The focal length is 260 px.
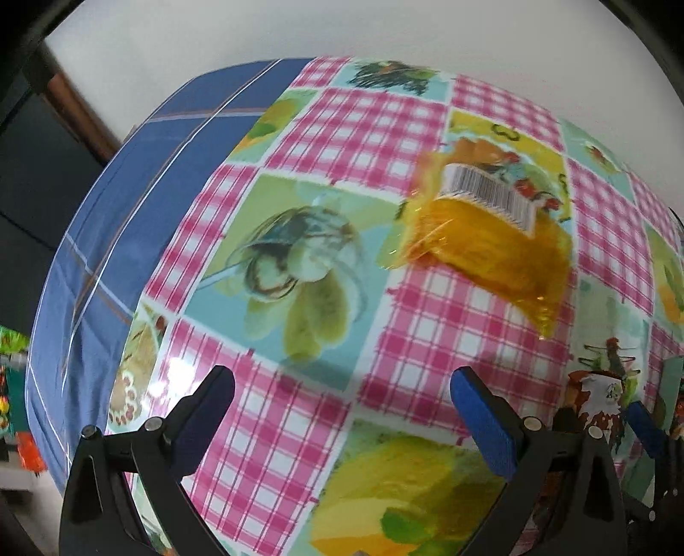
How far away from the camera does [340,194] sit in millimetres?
162

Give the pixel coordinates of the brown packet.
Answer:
(599, 398)

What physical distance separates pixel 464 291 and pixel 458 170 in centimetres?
6.6

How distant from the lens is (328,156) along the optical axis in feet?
0.568

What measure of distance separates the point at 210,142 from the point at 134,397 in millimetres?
237

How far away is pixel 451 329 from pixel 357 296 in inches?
2.13

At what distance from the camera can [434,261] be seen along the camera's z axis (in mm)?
142

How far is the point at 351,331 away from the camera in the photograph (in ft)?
0.447

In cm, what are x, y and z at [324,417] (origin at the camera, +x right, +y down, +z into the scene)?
(-0.8, 6.3, 12.3)

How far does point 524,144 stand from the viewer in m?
0.157

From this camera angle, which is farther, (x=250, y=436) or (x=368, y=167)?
(x=368, y=167)

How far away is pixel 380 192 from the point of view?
0.520 ft

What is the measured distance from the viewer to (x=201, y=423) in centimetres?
7.4

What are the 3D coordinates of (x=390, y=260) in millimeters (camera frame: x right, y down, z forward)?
(28, -19, 145)

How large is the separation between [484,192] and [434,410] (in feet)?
0.356

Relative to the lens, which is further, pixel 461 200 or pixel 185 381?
pixel 185 381

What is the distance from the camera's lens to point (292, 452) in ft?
0.391

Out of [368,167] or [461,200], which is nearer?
[461,200]

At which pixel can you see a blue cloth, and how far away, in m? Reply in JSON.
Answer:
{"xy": [128, 214], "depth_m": 0.195}
